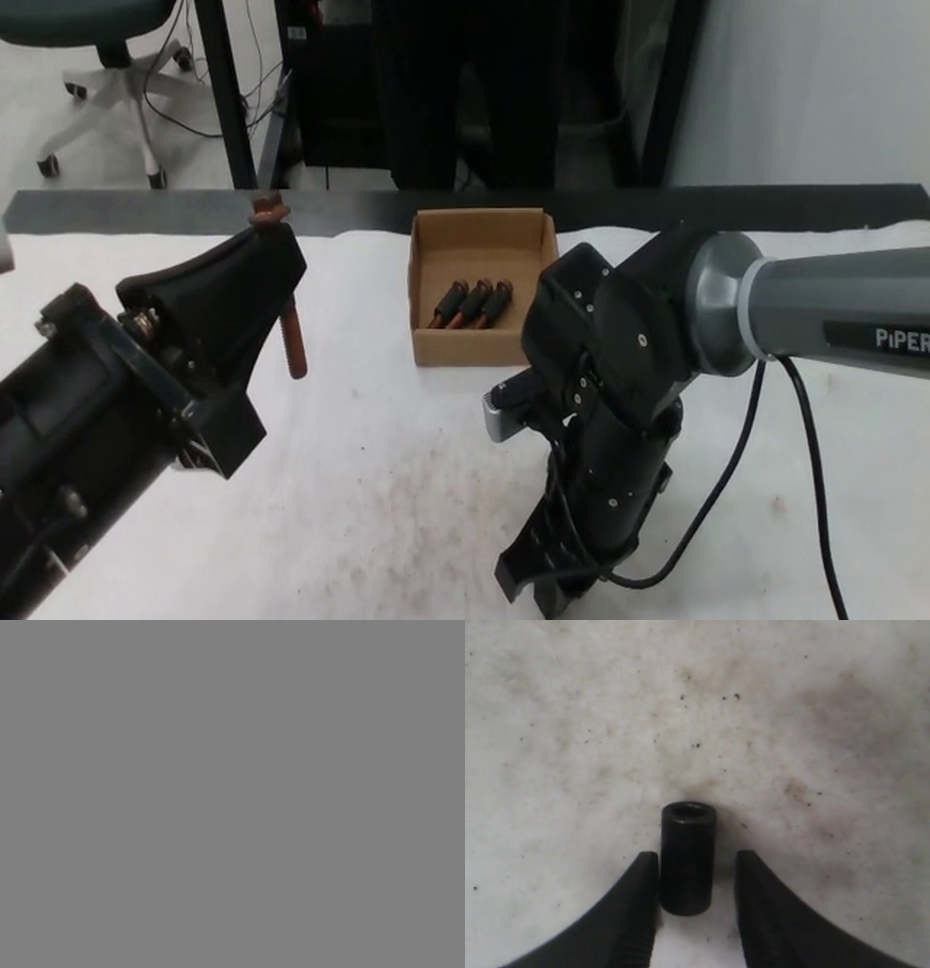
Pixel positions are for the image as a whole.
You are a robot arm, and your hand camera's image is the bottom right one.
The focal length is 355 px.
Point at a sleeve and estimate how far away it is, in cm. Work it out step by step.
Position in the image: (688, 837)
Edges: (685, 916), (689, 801)
Apparent span = sqrt((689 - 685)^2 + (916 - 801)^2) = 115 px
Real span: about 3.7 cm
Distance from the camera = focal length * real span / apparent span = 355 * 3.7 / 115 = 11.4 cm
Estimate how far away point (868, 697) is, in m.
0.10
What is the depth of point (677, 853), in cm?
10.9
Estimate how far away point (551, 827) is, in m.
0.13
